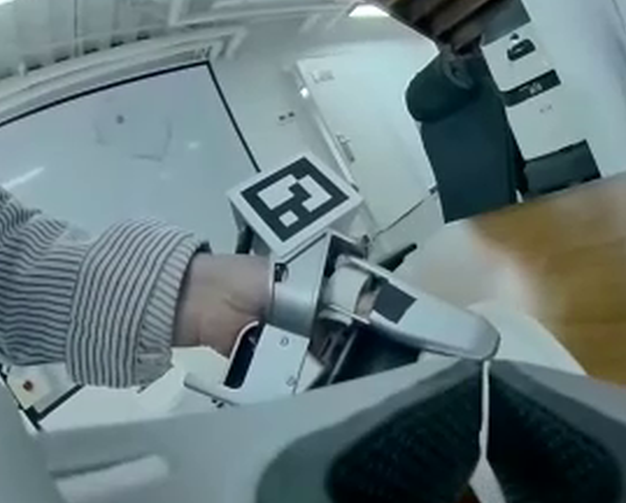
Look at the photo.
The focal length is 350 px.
### I want to know how far the spot at (548, 171) is from the camera.
155.6 centimeters.

### I'd like to know the distance between the spot at (562, 241) and the spot at (548, 171).
156.8 centimeters.

### I'd like to know the distance between the spot at (308, 334) and the spot at (331, 19).
411.3 centimeters.

